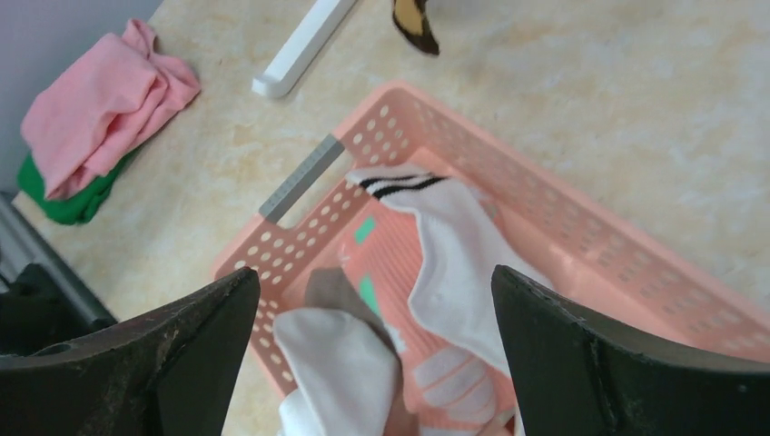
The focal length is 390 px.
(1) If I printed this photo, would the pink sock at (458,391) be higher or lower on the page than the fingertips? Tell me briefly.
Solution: The pink sock at (458,391) is lower in the photo.
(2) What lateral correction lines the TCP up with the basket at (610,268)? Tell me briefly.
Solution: It's 5.9 in right.
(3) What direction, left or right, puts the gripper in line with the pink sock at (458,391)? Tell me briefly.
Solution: Easy: right.
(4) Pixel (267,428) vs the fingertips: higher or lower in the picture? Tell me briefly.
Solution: Pixel (267,428) is lower in the picture.
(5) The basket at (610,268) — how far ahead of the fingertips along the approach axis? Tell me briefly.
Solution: It's 2.3 in.
